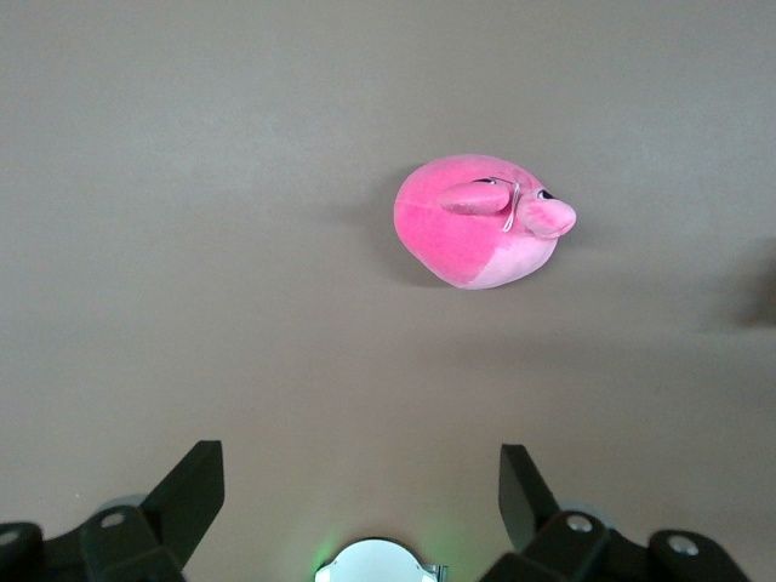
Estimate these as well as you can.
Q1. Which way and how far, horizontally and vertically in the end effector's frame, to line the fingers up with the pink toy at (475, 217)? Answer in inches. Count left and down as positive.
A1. -4, -4

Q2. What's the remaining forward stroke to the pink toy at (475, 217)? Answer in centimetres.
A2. 30

